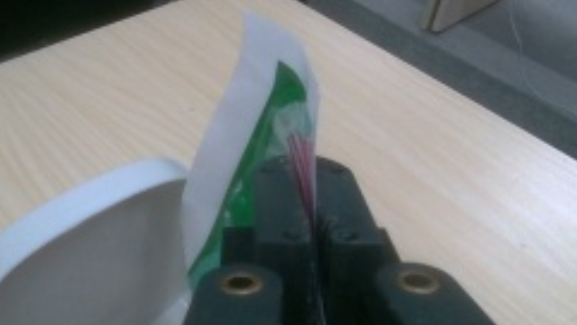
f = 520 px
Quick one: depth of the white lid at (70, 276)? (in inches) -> Roughly 5.3 in from the viewpoint.
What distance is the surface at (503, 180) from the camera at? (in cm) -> 41.2 cm or so.
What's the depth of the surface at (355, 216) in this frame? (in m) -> The depth is 0.088 m.
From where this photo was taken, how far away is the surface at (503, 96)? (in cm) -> That's 165.4 cm.
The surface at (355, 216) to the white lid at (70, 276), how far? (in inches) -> Close to 3.4 in.
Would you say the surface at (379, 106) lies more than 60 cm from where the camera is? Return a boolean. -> false
